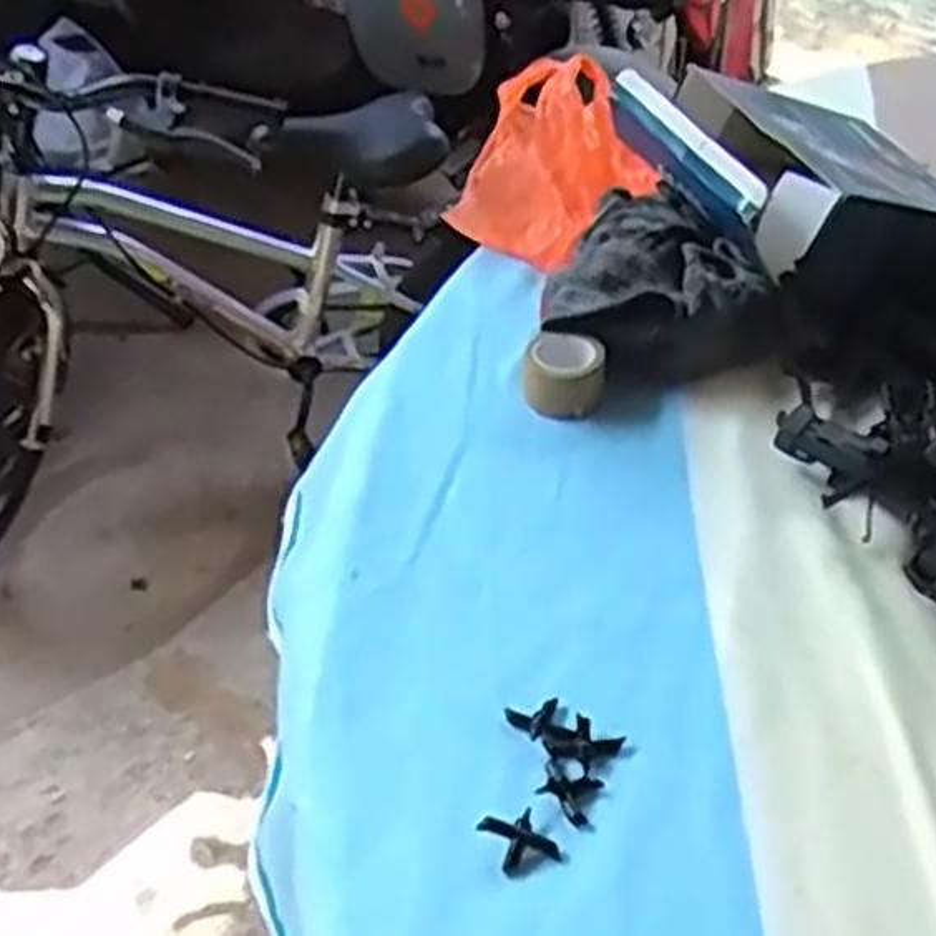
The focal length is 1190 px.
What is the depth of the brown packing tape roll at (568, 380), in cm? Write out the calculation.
Edge pixels: (563, 333), (563, 419)
Actual size ≈ 4.0 cm
Size in the image = 419 − 333 = 86 px
Depth = focal length × actual size ÷ size in the image = 1190 × 4.0 ÷ 86 = 55.3 cm
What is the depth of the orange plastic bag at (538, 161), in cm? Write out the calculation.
Edge pixels: (443, 220), (610, 81)
Actual size ≈ 12.2 cm
Size in the image = √((610 − 443)² + (220 − 81)²) = 217 px
Depth = focal length × actual size ÷ size in the image = 1190 × 12.2 ÷ 217 = 66.9 cm
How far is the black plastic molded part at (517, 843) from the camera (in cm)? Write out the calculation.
Edge pixels: (476, 825), (561, 861)
Actual size ≈ 2.9 cm
Size in the image = √((561 − 476)² + (861 − 825)²) = 92 px
Depth = focal length × actual size ÷ size in the image = 1190 × 2.9 ÷ 92 = 37.5 cm
